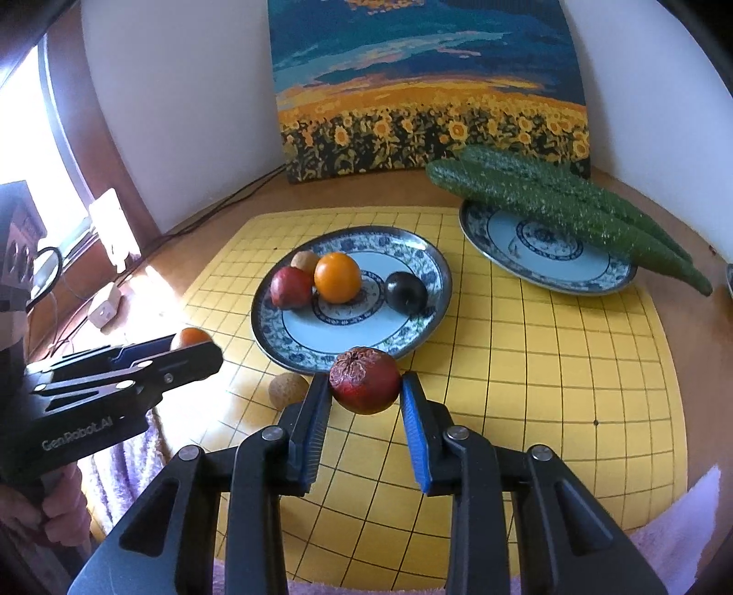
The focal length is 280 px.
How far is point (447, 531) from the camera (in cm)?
9.7
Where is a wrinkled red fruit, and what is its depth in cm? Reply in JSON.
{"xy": [365, 379], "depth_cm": 10.7}
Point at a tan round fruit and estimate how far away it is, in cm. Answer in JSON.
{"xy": [288, 387], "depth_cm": 14.5}
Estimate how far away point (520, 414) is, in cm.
12.9
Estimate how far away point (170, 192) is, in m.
0.415
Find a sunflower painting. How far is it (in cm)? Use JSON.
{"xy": [380, 83], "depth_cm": 31.3}
